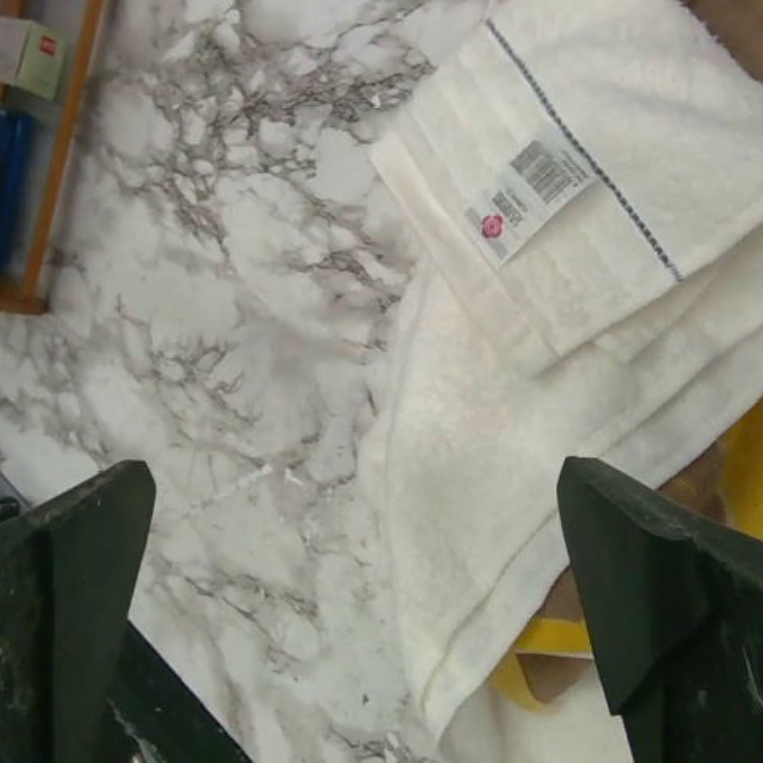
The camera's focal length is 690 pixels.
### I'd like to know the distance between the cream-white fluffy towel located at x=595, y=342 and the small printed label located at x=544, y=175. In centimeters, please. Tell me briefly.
That's roughly 6.5 cm.

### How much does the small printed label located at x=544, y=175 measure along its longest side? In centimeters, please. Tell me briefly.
Around 4.7 cm, longest side.

